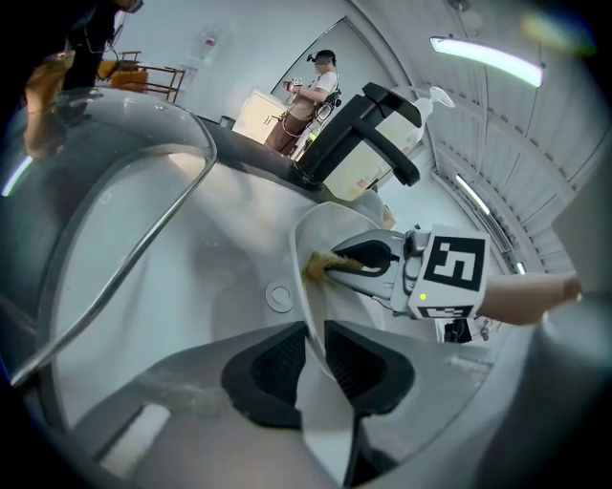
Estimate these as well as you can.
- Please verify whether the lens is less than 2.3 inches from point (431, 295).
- no
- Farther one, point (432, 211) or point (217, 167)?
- point (432, 211)
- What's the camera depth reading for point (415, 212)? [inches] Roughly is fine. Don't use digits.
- one hundred forty-eight inches
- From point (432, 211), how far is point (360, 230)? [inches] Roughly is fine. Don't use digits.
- one hundred eighty-eight inches
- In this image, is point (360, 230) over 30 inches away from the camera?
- no
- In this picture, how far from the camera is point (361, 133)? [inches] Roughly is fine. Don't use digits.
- six inches
